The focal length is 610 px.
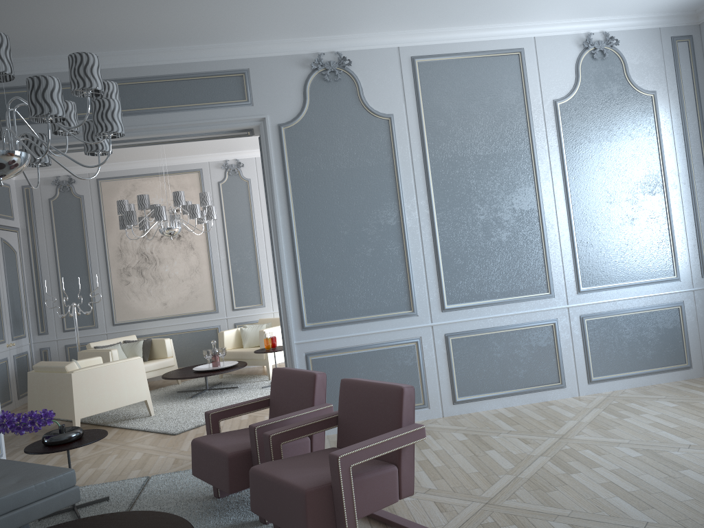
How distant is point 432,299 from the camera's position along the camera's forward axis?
434cm

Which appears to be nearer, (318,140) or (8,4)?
(8,4)

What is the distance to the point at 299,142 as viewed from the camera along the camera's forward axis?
14.0ft

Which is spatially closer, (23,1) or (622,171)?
(23,1)

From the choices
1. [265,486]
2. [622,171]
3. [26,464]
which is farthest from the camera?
[622,171]

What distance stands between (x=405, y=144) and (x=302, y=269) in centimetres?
116

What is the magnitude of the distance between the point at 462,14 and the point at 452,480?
297 centimetres

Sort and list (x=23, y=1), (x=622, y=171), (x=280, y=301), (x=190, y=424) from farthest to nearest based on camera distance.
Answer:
1. (x=190, y=424)
2. (x=622, y=171)
3. (x=280, y=301)
4. (x=23, y=1)

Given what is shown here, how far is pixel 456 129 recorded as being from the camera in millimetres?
4399

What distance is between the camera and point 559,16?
172 inches

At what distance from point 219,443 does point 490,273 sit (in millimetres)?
2307

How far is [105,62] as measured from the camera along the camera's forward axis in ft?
13.5

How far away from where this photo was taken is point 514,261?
14.5ft

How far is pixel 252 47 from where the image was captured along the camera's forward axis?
13.8 ft

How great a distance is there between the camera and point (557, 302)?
14.6 feet

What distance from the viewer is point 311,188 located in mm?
4256

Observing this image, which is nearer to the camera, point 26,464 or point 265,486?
point 265,486

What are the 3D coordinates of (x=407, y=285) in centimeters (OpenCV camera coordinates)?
(39, 23, 432)

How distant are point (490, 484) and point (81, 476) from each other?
2.63 metres

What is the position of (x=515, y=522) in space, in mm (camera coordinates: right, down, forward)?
(687, 1129, 2553)

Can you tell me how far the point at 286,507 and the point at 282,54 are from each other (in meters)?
3.06

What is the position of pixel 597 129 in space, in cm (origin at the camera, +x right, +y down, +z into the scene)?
(183, -92, 454)

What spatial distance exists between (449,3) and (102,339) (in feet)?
19.1
